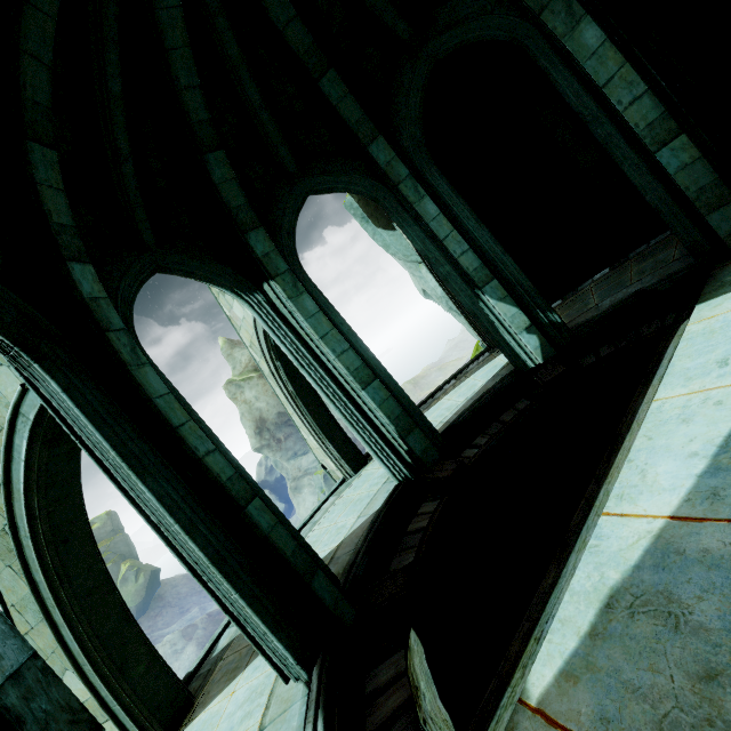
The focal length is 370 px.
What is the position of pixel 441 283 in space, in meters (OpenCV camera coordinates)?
(2.13, -2.29, 10.26)

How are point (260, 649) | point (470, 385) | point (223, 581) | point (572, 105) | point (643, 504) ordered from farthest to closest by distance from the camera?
point (470, 385)
point (572, 105)
point (260, 649)
point (223, 581)
point (643, 504)

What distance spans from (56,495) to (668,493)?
22.1 feet

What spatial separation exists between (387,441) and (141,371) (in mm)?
4341

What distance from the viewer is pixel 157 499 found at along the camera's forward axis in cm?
393

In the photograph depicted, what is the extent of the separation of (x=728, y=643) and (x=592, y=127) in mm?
6915

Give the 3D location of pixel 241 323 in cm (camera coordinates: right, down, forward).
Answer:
(-302, -101, 890)

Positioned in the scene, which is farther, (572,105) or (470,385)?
(470,385)

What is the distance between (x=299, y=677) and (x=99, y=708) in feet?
11.0

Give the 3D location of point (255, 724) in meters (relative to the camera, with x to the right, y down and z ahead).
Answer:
(-1.22, 3.97, 4.04)

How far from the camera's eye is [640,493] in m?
3.12

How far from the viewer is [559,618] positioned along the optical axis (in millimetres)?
2707

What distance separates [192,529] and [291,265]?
194 inches

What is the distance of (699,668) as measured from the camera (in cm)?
194

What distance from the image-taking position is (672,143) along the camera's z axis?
5215 mm

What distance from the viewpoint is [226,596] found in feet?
13.5

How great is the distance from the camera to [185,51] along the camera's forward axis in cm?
512

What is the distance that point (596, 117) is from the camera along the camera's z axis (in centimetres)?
580

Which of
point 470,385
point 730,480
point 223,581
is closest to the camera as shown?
point 730,480

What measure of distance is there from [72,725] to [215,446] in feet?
12.1

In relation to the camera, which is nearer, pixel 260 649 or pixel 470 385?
pixel 260 649

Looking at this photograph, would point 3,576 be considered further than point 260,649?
Yes

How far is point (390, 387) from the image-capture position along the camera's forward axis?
7.17m
